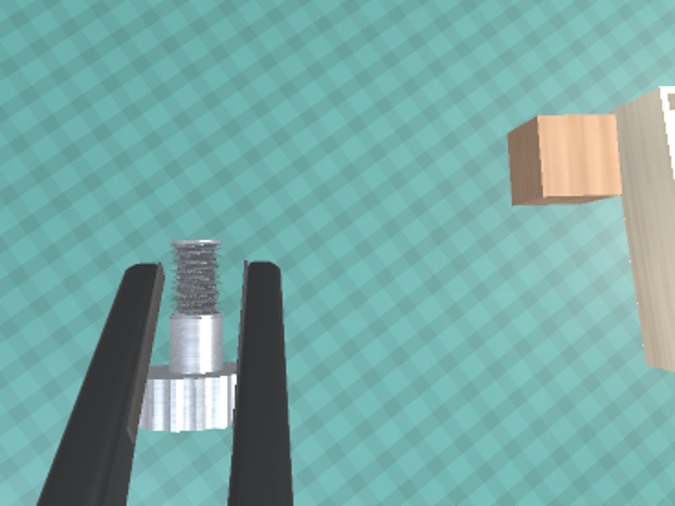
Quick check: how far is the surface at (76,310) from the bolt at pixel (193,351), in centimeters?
6.1 cm.
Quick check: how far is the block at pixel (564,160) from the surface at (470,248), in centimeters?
5.4 cm.
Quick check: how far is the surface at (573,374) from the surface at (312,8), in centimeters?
19.2 cm.
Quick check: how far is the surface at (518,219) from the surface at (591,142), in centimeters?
4.6 cm.
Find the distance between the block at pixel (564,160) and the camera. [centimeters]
26.0 cm.
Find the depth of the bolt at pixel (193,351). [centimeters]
24.2 cm.
